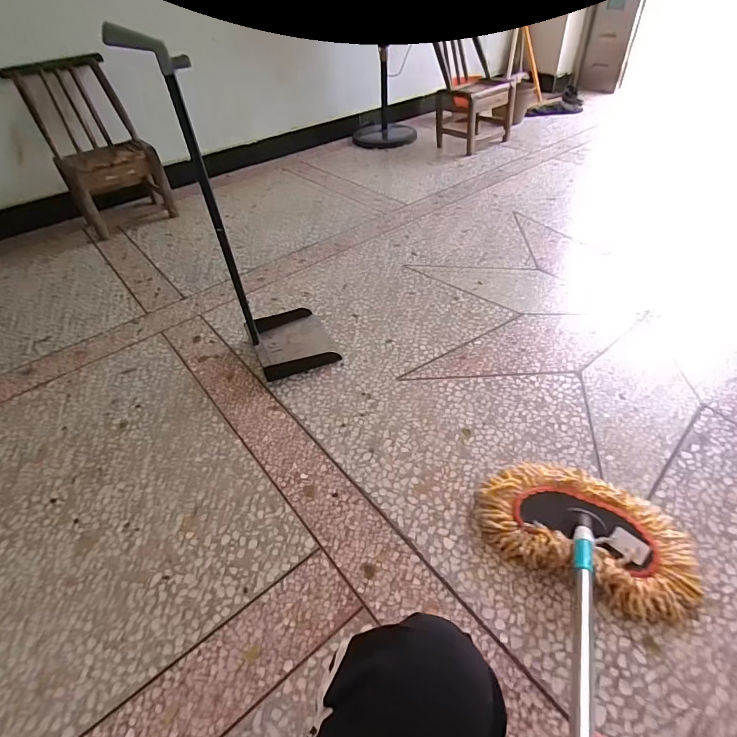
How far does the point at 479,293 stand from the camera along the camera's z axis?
5.037ft

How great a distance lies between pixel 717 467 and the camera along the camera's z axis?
97.1 centimetres

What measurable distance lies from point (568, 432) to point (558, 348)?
33.5cm

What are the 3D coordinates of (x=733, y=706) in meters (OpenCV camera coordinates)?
(0.564, 0.523, 0.661)

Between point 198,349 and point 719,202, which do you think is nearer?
point 198,349

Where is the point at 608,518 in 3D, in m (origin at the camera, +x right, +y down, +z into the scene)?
(0.473, 0.295, 0.842)

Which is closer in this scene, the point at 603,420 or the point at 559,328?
the point at 603,420

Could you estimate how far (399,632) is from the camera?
1.189 ft

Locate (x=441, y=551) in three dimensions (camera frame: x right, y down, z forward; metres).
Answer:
(0.145, 0.365, 0.853)

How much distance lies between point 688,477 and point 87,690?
49.79 inches

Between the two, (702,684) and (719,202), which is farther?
(719,202)

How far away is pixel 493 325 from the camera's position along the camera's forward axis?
139.2 centimetres

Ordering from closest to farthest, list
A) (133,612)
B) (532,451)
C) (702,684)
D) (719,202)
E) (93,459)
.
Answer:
(702,684) → (133,612) → (532,451) → (93,459) → (719,202)

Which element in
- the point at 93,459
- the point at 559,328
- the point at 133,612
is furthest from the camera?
the point at 559,328

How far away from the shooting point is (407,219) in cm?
205.4

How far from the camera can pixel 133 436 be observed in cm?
117.9

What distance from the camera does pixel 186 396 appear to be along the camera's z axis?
4.148 feet

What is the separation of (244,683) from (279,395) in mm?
669

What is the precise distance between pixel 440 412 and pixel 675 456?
550 millimetres

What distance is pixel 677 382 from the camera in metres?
1.171

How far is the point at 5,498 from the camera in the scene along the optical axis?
3.653 ft

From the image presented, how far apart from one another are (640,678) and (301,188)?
2.540m

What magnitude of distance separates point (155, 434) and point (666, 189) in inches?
102.13
